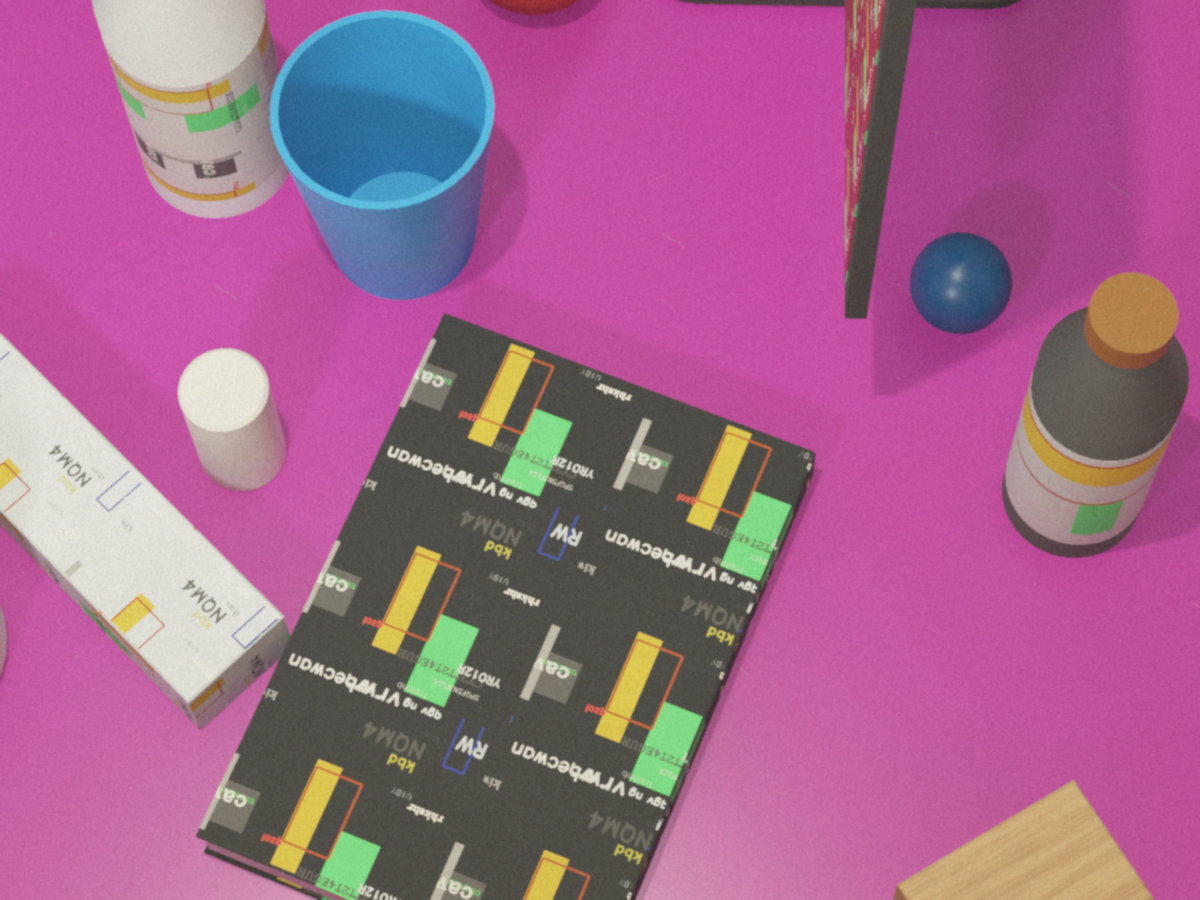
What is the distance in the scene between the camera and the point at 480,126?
1.174 metres

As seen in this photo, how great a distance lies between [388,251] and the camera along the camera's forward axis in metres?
1.180

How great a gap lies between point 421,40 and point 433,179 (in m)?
0.092

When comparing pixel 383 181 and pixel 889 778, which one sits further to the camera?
pixel 383 181

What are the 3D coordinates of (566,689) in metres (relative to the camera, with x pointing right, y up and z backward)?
(-0.012, -0.088, -1.151)

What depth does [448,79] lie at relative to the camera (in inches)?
46.68

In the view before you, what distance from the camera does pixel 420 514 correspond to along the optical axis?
3.865 ft

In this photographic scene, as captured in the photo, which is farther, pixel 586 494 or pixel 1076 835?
pixel 586 494

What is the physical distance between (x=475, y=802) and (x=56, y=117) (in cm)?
34.4

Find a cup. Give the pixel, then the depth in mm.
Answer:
(386, 143), 1236 mm

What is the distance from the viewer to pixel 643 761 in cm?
114.1

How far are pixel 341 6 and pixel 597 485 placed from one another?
247 millimetres

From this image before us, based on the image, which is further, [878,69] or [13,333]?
[13,333]

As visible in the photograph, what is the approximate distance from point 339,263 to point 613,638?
191 millimetres

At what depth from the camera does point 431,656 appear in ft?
3.796

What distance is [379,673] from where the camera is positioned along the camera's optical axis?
3.789ft

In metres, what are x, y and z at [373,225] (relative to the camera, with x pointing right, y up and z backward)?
(-0.084, 0.083, -1.153)

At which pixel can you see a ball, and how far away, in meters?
[960, 283], 1.195 meters

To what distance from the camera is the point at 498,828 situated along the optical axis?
113.2 cm
